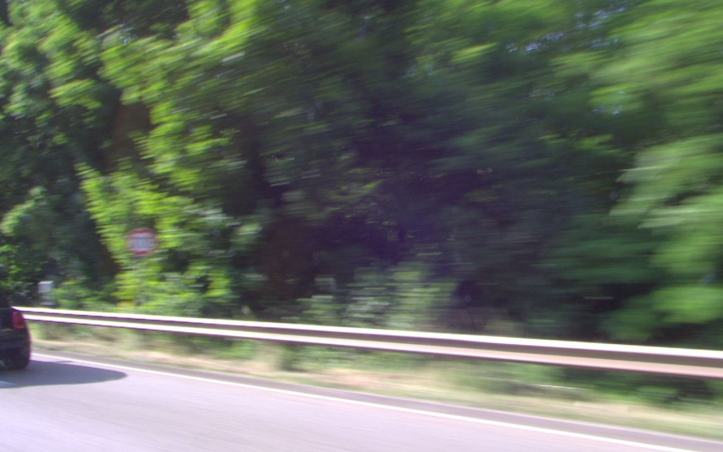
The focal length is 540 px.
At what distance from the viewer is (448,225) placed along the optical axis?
1263cm

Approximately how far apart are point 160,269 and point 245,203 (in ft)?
10.5

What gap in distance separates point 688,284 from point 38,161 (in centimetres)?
1886

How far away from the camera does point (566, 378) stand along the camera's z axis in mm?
10266

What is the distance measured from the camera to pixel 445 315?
12.4 m

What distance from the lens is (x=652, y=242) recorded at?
953 cm

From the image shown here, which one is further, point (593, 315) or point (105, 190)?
point (105, 190)

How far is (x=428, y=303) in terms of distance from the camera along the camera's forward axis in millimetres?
11531

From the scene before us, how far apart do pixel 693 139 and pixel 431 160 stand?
252 inches

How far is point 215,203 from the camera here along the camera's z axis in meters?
14.5

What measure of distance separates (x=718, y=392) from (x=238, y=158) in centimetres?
1262

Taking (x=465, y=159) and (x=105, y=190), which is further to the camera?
(x=105, y=190)

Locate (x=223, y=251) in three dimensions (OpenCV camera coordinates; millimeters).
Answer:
(-3581, 673, 14527)

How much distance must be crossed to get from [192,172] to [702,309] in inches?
456

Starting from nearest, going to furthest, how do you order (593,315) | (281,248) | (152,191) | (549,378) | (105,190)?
(549,378) → (593,315) → (152,191) → (281,248) → (105,190)

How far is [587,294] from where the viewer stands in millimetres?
11188

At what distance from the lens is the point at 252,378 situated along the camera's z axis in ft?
26.7

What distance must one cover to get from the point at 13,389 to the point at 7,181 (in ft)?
63.1

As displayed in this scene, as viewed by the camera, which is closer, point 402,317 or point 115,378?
point 115,378

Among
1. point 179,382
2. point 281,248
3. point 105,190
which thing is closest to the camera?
point 179,382

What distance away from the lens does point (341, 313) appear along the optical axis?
13.1 m

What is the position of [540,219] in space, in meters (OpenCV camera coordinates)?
(3.62, -0.14, 10.64)

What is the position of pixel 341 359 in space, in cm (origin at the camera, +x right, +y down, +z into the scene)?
(-44, 292, 1218)
